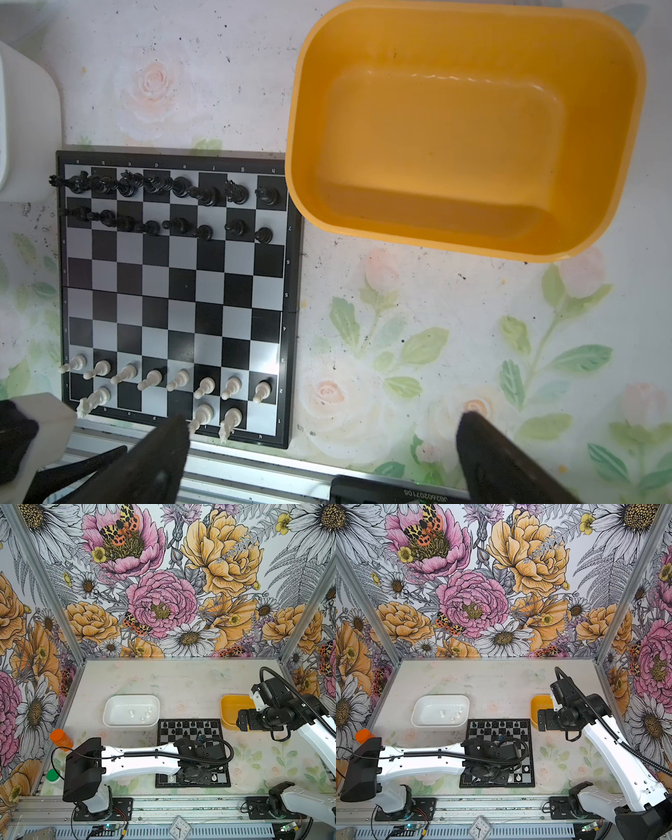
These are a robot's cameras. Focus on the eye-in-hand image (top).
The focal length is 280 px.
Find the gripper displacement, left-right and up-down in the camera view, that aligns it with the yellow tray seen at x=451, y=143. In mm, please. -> 125 to the right, then 64 up
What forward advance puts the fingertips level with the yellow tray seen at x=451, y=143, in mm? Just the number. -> 225
